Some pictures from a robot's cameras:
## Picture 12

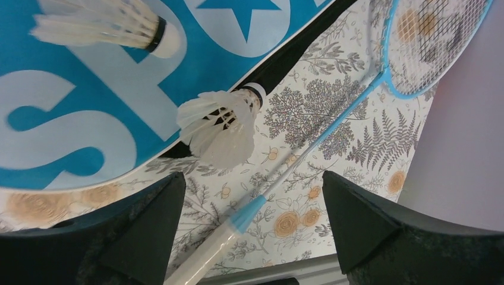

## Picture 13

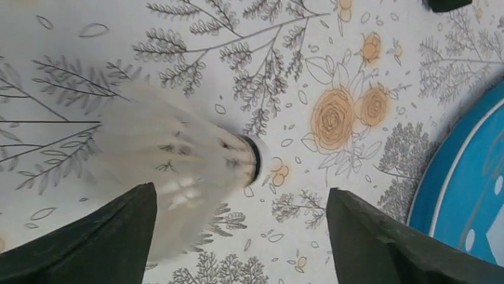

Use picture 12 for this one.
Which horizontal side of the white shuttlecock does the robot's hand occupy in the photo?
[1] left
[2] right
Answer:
[2] right
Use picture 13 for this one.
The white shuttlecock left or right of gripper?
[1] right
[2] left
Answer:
[2] left
